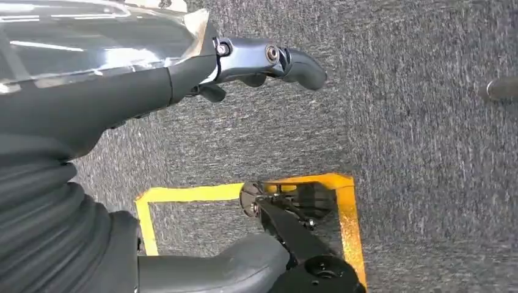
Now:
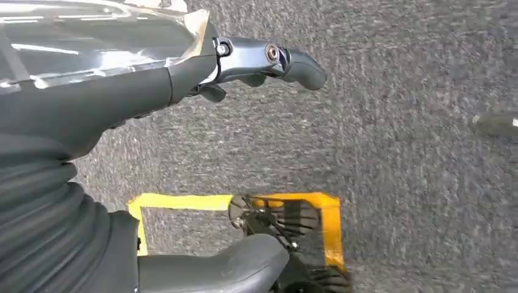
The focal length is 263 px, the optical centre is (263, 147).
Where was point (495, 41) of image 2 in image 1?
[502, 6]
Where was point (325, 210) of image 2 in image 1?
[339, 190]
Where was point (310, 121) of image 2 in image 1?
[319, 101]
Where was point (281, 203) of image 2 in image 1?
[294, 187]
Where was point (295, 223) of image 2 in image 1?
[310, 205]
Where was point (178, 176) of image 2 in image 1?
[186, 168]
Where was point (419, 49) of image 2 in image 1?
[426, 20]
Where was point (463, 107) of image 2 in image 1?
[473, 76]
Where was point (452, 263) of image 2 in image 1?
[472, 235]
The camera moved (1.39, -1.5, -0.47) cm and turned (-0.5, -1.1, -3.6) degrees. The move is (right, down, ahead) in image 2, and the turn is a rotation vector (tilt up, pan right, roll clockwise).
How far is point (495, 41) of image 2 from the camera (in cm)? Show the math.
In image 1: (502, 6)
Lens distortion: small
With the camera's turn undone = (502, 6) rotated by (0.5, 1.1, 3.6) degrees = (521, 16)
Parallax in x = 521 - 495 = 26 px
Pixels from centre = 521 - 263 = 258 px
Depth = (focal length × move right - pixels from centre × move ahead) / parallax = (263 × 1.39 - 258 × (-0.47)) / 26 = (365.57 - (-121.26)) / 26 = 486.83 / 26 = 18.7 cm
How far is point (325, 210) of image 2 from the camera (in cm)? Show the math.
In image 1: (339, 190)
Lens distortion: small
With the camera's turn undone = (339, 190) rotated by (0.5, 1.1, 3.6) degrees = (342, 193)
Parallax in x = 342 - 325 = 17 px
Pixels from centre = 342 - 263 = 79 px
Depth = (focal length × move right - pixels from centre × move ahead) / parallax = (263 × 1.39 - 79 × (-0.47)) / 17 = (365.57 - (-37.13)) / 17 = 402.7 / 17 = 23.7 cm
